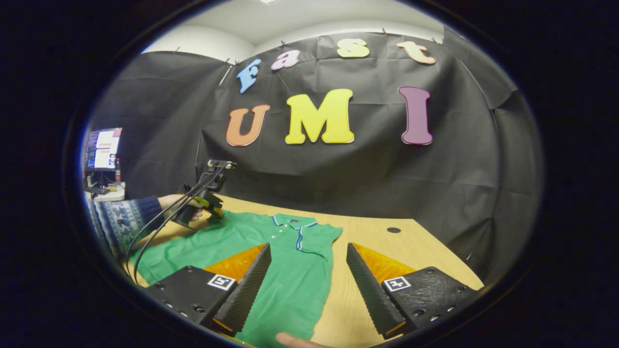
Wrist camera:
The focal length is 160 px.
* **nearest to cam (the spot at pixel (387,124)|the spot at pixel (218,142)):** spot at pixel (387,124)
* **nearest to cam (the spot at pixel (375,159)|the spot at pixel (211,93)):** spot at pixel (375,159)
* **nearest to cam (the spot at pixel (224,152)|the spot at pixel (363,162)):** spot at pixel (363,162)
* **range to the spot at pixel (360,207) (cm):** 67
